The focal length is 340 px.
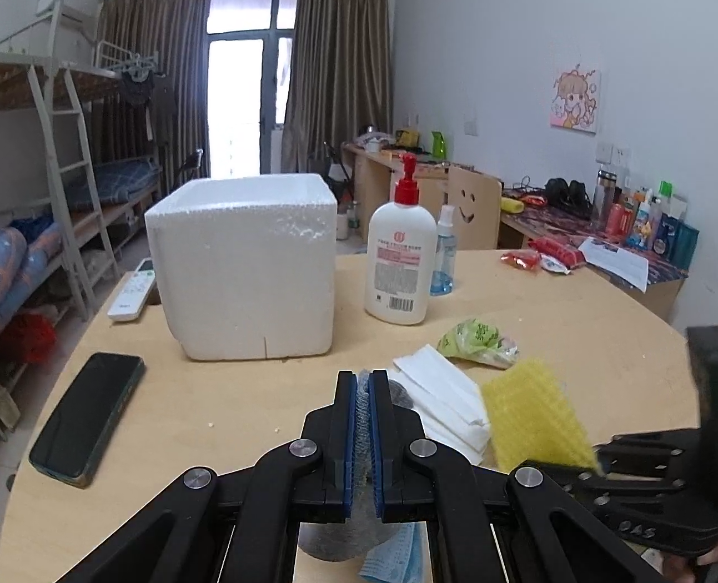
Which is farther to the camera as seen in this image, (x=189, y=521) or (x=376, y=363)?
(x=376, y=363)

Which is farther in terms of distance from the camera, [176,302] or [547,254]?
[547,254]

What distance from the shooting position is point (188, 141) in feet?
9.974

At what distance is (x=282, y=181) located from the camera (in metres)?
0.415

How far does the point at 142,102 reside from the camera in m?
2.046

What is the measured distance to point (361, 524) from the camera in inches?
4.04

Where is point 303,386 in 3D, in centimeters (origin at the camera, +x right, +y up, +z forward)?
(-5.3, -9.1, 31.8)

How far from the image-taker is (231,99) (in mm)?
3114

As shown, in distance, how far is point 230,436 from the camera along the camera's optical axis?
254 mm

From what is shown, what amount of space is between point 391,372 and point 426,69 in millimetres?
2993

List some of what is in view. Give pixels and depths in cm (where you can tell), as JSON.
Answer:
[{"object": "black phone", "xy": [89, 417], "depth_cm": 22.4}, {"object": "lotion bottle", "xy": [401, 261], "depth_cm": 38.1}, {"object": "white remote", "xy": [134, 289], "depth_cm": 41.5}, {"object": "blue spray bottle", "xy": [443, 261]}, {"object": "sock", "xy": [342, 542], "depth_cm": 10.2}, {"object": "white foam box", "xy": [247, 267], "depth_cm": 29.4}]

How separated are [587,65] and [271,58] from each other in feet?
10.442

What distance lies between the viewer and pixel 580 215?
1102 millimetres

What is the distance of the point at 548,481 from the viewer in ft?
0.196

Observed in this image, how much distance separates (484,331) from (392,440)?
0.947 feet

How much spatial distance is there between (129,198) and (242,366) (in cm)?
287.7

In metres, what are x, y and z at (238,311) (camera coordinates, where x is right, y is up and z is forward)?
(-0.115, -0.019, 0.313)

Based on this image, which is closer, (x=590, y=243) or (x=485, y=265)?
(x=485, y=265)
